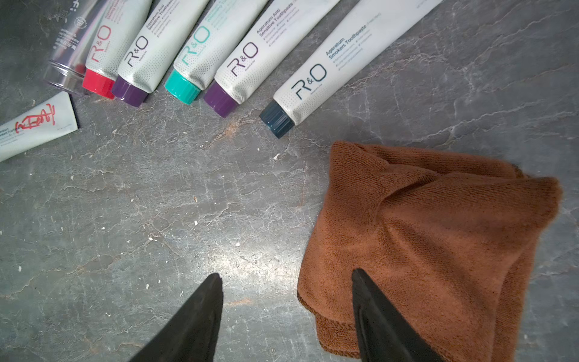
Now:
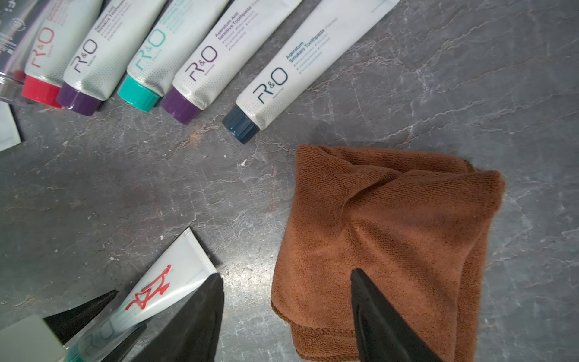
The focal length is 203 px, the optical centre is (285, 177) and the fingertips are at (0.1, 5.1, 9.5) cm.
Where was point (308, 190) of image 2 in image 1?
[343, 186]
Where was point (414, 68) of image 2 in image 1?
[460, 66]
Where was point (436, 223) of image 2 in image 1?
[478, 229]
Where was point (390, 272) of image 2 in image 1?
[423, 275]
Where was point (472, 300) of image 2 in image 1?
[512, 312]
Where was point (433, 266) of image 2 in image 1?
[471, 273]
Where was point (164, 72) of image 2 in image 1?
[206, 67]
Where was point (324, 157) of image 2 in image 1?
[360, 155]
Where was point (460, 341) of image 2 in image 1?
[496, 354]
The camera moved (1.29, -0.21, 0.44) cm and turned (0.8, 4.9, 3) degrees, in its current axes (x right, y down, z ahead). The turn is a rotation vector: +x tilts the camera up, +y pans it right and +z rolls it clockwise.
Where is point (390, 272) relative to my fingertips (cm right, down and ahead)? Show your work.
Same point in image 1: (423, 275)
Lens distortion: small
Corrected for the turn = (423, 275) rotated by (-0.8, -4.9, -3) degrees = (404, 267)
Parallax in x = 404 - 390 = 14 px
Pixels from centre = 404 - 285 = 119 px
Depth = (focal length * move right - pixels from centre * move ahead) / parallax = (203 * 1.29 - 119 * 0.44) / 14 = (261.87 - 52.36) / 14 = 209.51 / 14 = 15.0 cm
Right of the camera ≈ 7.8 cm
Down from the camera ≈ 6.6 cm
Offset = (right, down, depth) - fingertips = (7.8, 6.6, 15.0) - (0.1, 5.1, 9.5) = (7.7, 1.5, 5.5) cm
Between the fingers? no
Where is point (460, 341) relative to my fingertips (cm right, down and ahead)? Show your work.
Same point in image 1: (496, 354)
Lens distortion: small, but non-square pixels can throw off triangulation
Depth ≈ 16.6 cm
Right of the camera ≈ 14.4 cm
Down from the camera ≈ 12.6 cm
Offset = (right, down, depth) - fingertips = (14.4, 12.6, 16.6) - (0.1, 5.1, 9.5) = (14.3, 7.5, 7.1) cm
Between the fingers? no
